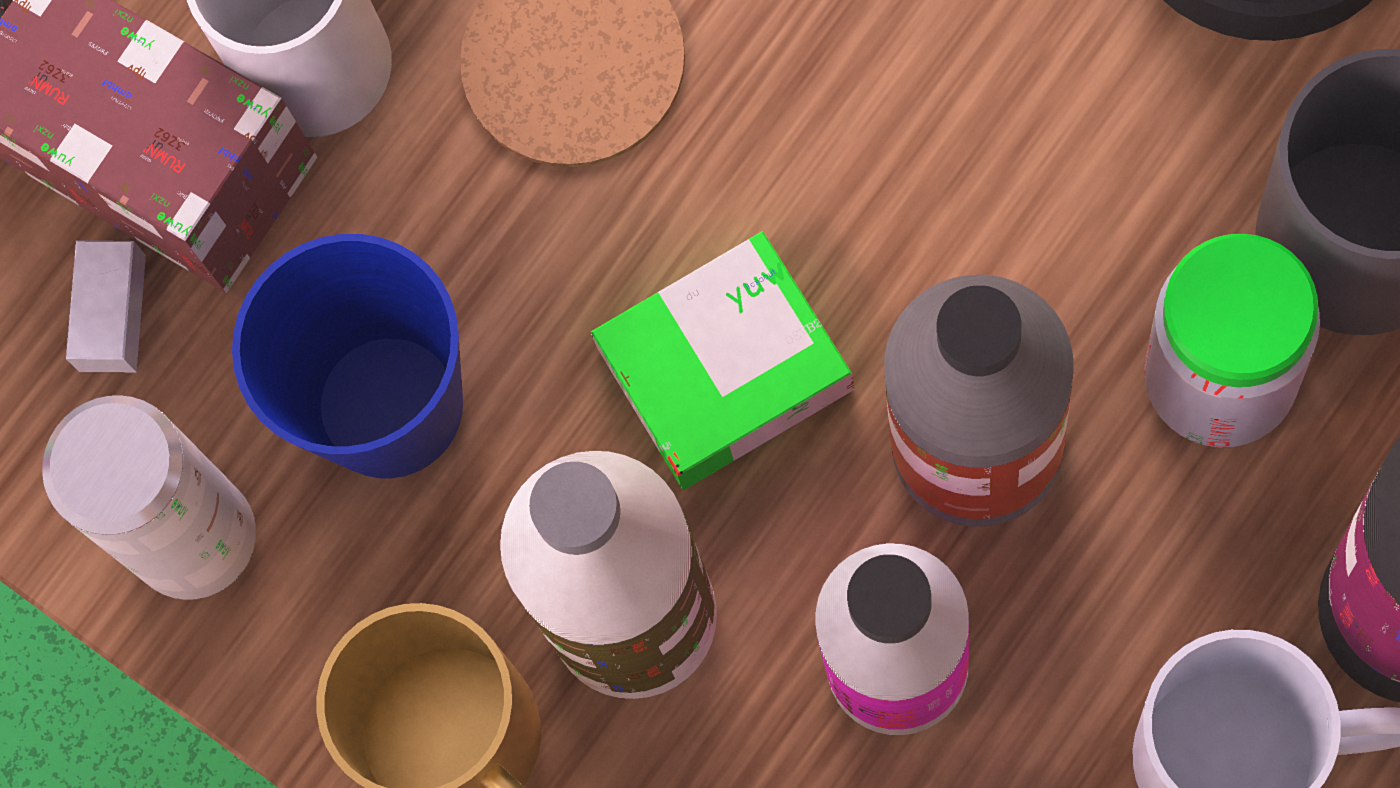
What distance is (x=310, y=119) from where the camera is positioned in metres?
1.324

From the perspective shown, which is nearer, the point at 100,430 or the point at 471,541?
the point at 100,430

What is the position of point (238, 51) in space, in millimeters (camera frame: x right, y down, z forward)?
(-182, -135, 1252)

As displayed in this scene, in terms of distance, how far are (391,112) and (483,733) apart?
0.269 m

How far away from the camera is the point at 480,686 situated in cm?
127.5

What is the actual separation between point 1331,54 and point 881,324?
0.718 ft

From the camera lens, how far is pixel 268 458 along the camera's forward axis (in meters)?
1.311

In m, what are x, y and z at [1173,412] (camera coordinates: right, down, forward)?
(0.187, 0.007, 1.254)

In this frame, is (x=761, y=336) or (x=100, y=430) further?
(x=761, y=336)

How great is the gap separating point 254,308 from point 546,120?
170 mm

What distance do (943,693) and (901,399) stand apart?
0.389 feet

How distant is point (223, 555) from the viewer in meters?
1.262

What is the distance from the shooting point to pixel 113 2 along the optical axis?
1.287 m

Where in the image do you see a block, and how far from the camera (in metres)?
[106,306], 1.310 metres

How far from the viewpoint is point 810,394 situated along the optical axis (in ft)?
4.169

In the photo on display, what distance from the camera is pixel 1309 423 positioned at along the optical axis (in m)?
1.279

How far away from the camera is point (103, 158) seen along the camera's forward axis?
1270 mm

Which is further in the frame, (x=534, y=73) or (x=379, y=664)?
(x=534, y=73)

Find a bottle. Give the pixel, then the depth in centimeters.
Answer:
[978, 398], 114.4 centimeters
